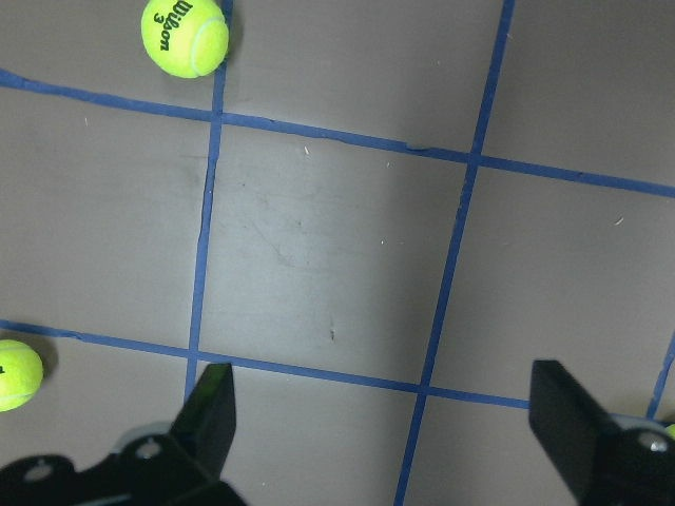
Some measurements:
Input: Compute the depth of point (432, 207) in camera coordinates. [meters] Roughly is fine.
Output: 0.47
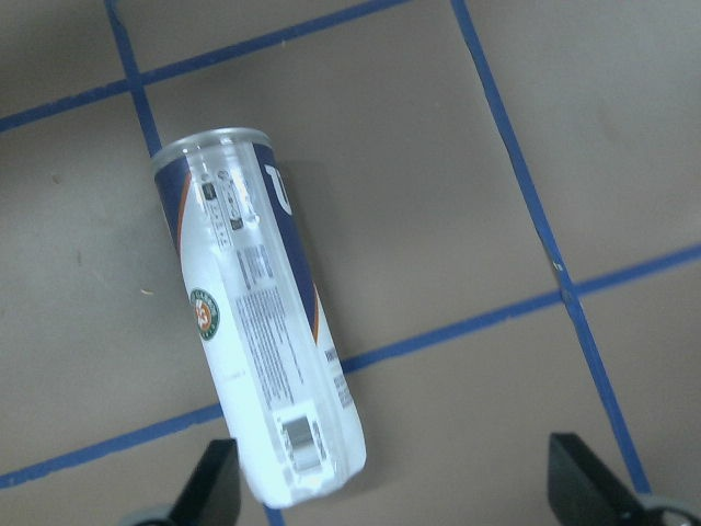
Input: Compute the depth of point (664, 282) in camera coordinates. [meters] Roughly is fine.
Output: 0.35
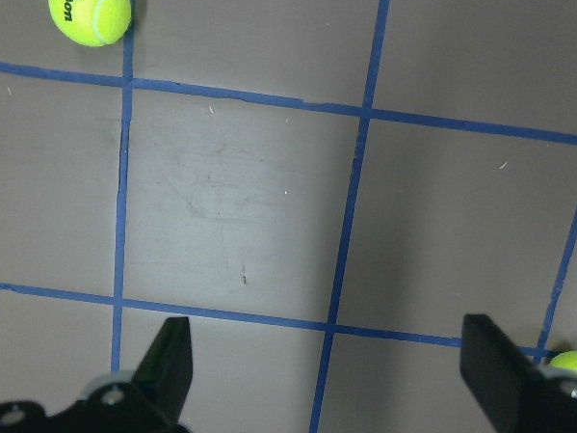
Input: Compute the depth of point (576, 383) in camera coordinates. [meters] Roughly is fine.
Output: 0.10
